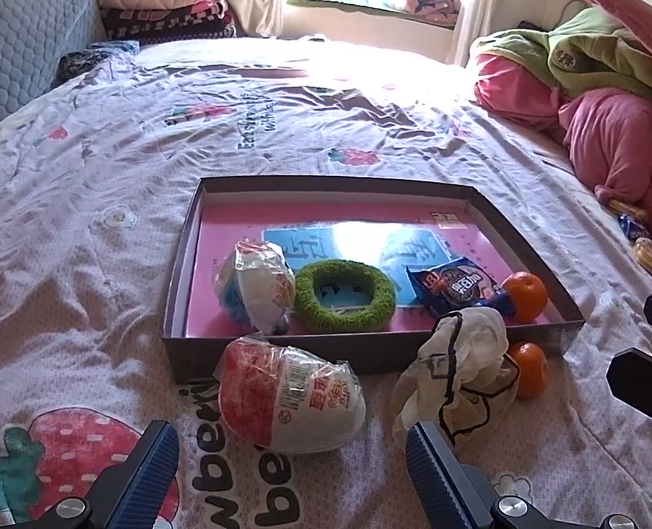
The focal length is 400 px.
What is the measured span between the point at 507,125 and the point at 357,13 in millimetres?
2217

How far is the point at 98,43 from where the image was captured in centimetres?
123.8

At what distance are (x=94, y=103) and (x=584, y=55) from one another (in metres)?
1.066

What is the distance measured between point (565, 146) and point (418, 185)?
0.608 metres

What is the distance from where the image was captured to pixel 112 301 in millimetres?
272

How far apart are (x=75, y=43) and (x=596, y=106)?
159.1 centimetres

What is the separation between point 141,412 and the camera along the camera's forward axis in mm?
196

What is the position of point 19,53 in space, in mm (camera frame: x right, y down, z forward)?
(-800, -620, 735)

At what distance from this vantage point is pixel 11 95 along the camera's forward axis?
72.3cm

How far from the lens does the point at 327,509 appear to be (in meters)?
0.174

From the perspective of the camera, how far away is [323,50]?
4.309 feet

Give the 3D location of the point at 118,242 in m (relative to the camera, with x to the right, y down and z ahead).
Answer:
(-0.184, -0.025, 0.324)

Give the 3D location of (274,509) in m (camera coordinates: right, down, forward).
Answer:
(-0.024, 0.120, 0.170)

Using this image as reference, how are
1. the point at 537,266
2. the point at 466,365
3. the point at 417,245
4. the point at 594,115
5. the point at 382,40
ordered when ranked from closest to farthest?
the point at 466,365 → the point at 537,266 → the point at 417,245 → the point at 594,115 → the point at 382,40

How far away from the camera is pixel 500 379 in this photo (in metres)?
0.218

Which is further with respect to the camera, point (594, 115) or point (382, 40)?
point (382, 40)

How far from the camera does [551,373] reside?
26.1 centimetres

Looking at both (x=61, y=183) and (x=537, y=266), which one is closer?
(x=537, y=266)

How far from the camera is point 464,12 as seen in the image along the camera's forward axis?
2.477m

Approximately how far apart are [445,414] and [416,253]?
0.198 meters

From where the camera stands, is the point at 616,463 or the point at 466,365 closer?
the point at 466,365

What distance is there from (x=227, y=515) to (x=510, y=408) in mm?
188

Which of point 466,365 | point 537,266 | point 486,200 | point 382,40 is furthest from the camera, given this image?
point 382,40
